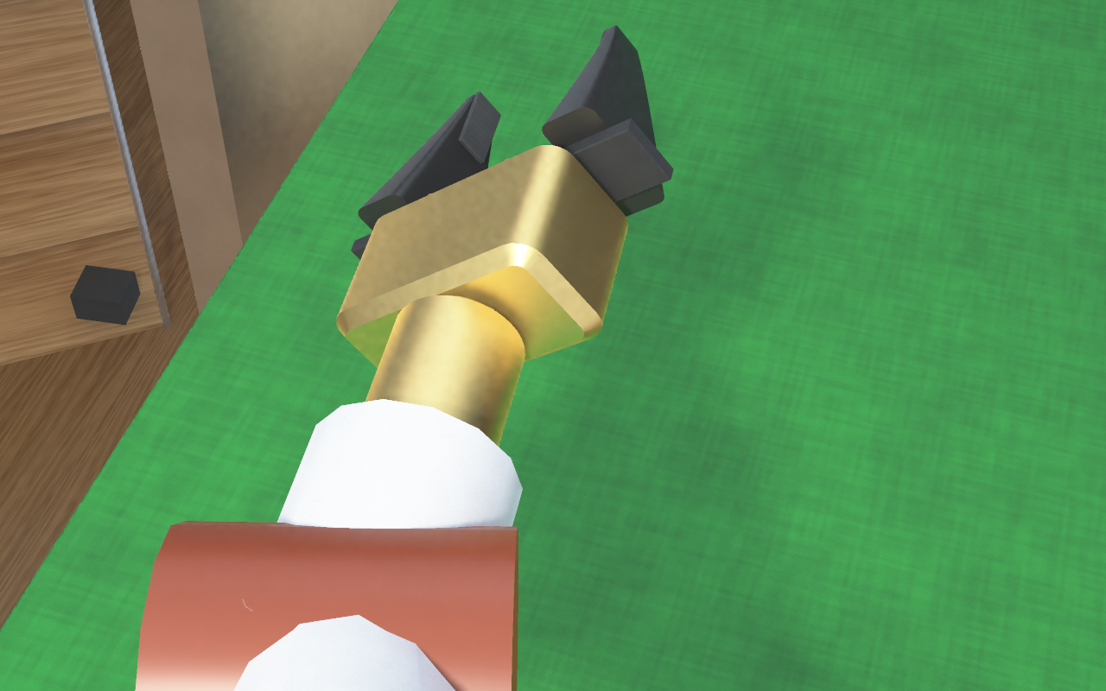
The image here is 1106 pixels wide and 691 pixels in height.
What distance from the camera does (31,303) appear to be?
2191 millimetres

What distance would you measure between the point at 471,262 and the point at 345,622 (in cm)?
13.5

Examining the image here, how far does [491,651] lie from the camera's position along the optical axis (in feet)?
1.26

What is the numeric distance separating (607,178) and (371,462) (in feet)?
0.44

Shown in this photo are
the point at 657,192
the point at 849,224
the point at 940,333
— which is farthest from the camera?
the point at 849,224

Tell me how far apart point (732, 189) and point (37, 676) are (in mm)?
504

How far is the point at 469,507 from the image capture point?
43.2cm

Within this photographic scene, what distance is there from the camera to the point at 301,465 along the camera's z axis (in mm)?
449

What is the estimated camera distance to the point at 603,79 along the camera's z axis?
1.706 ft

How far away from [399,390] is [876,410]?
1.604 ft

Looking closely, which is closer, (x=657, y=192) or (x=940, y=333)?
(x=657, y=192)

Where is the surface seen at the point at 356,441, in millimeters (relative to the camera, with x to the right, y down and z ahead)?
(-53, 26, 437)

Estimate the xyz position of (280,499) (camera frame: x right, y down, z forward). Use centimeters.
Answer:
(-14.4, 8.1, 84.9)

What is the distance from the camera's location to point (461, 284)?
48.4cm

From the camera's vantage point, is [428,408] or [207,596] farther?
[428,408]

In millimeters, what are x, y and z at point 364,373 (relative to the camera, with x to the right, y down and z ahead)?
(-107, 16, 908)

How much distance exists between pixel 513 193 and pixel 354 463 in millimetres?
107

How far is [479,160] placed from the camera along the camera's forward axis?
58.6cm

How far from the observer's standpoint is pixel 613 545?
2.729 ft

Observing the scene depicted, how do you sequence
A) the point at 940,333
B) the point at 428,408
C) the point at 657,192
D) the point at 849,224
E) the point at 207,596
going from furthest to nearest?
the point at 849,224 → the point at 940,333 → the point at 657,192 → the point at 428,408 → the point at 207,596

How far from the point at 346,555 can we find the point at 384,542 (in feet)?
0.04

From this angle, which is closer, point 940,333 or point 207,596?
point 207,596

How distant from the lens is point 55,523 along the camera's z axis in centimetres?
195.7
